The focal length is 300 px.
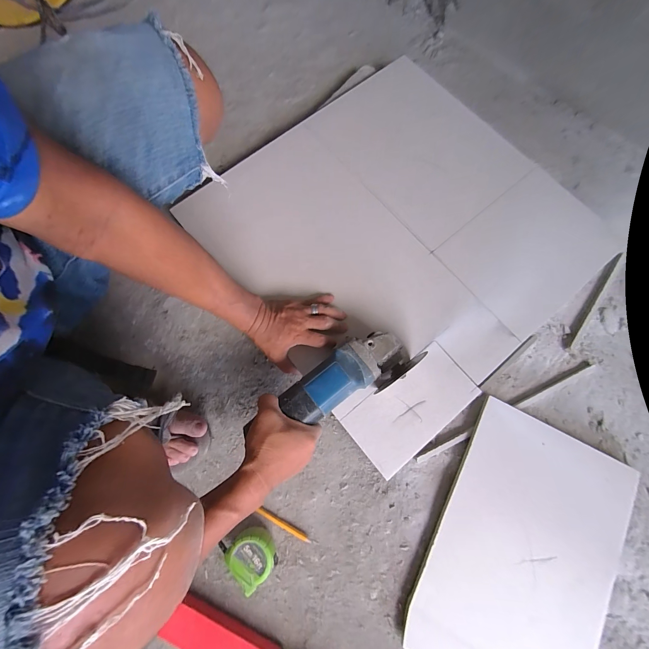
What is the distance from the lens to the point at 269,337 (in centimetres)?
45.4

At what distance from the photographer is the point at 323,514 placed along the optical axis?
458 mm

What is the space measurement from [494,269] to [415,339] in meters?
0.19

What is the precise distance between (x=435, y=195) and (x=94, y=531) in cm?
62.2

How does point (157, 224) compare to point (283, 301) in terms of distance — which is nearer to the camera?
point (157, 224)

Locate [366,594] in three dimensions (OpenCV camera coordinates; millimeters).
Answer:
(61, 393, 431)

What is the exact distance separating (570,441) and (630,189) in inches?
20.65

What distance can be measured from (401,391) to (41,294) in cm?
44.6

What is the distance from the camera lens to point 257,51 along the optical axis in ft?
2.27

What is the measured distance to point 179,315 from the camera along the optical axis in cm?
53.6

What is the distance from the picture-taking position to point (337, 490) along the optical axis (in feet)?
1.54

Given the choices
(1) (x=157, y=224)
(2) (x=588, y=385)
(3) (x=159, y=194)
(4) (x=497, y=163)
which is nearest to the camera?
(1) (x=157, y=224)

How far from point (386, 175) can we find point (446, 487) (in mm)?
550

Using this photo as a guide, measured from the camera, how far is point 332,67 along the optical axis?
69.0 centimetres

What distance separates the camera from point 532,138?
65.5 cm

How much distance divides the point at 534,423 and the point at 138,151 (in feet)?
2.12

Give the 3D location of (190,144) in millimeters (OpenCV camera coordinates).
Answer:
(-147, -197, 324)

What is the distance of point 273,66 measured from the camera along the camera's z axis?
0.68 m

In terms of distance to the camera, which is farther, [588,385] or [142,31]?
[588,385]

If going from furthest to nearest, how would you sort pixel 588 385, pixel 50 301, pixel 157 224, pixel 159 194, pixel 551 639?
pixel 588 385
pixel 551 639
pixel 159 194
pixel 157 224
pixel 50 301

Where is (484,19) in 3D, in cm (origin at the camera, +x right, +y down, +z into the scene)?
(34.2, -65.1, 63.2)

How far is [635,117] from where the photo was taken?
0.59 m

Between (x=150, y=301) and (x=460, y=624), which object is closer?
(x=460, y=624)
